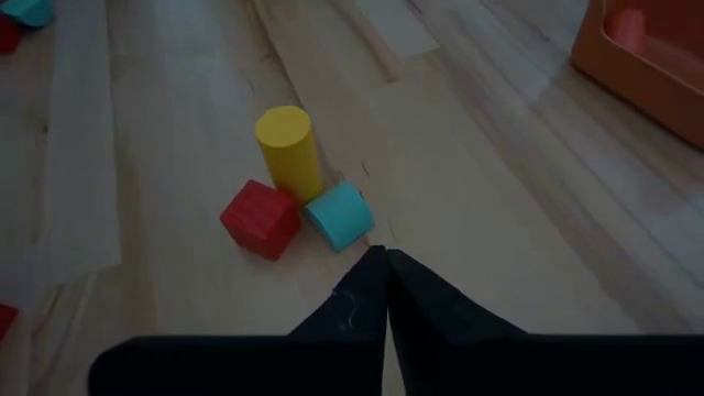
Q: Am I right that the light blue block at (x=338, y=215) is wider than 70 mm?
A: No
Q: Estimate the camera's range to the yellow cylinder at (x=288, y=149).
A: 181 mm
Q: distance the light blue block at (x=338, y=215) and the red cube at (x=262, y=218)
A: 43 mm
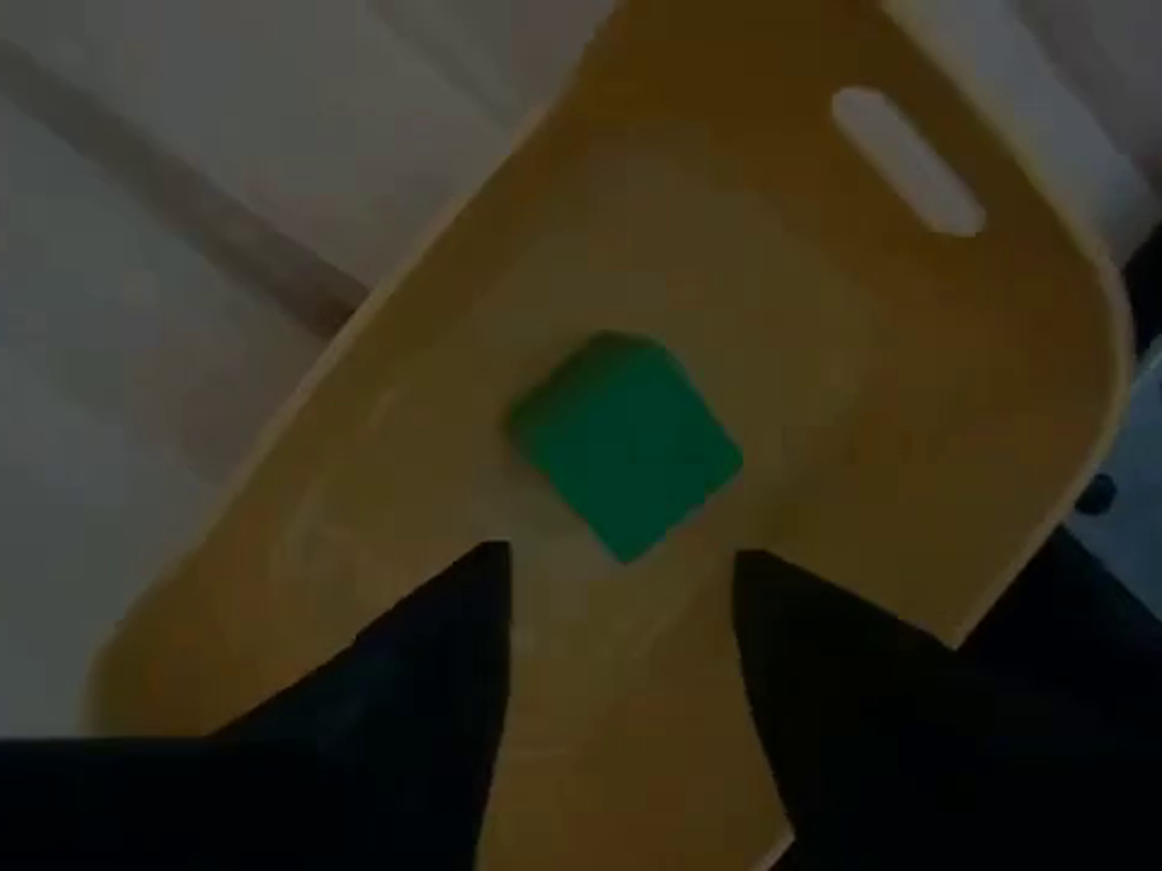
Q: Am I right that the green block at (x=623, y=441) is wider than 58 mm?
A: No
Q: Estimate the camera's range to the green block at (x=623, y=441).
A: 142 mm
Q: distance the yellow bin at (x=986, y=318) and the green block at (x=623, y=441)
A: 71 mm
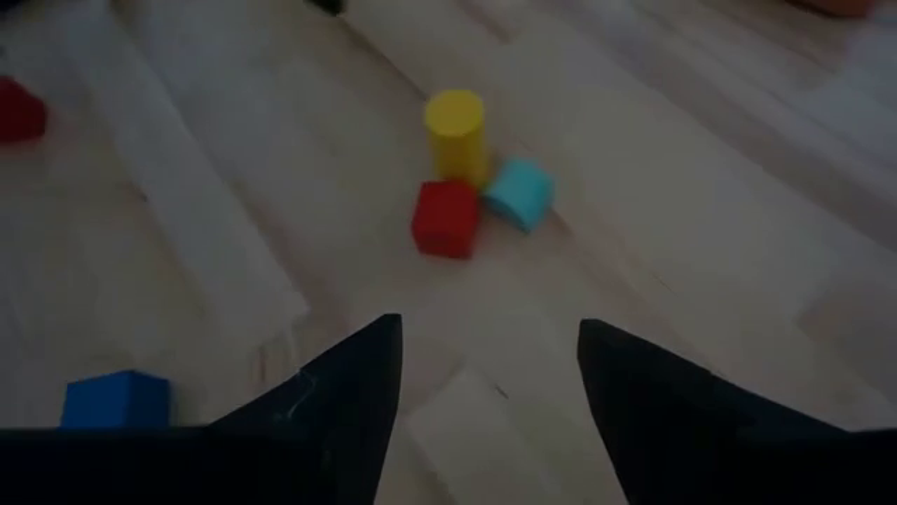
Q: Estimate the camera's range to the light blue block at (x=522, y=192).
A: 250 mm
